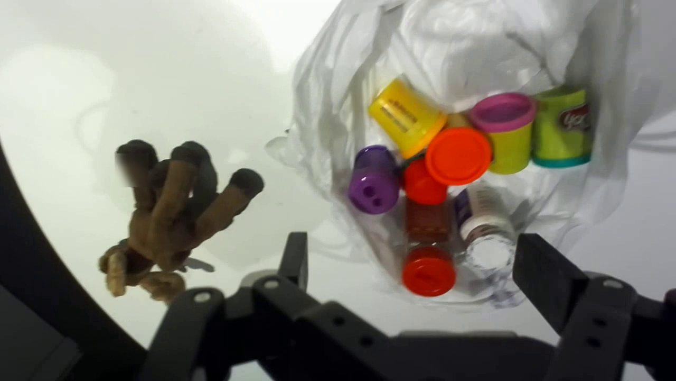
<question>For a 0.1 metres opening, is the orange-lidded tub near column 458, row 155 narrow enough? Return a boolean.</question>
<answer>True</answer>
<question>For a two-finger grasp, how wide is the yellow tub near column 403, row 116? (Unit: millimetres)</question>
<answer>58</answer>
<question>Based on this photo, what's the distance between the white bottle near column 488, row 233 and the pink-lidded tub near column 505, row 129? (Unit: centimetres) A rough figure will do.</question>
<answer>8</answer>
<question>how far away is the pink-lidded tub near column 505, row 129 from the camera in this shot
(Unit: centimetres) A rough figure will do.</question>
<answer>31</answer>
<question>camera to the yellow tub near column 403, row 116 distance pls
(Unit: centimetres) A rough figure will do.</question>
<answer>32</answer>
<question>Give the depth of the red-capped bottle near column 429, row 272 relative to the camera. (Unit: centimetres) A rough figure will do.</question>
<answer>32</answer>
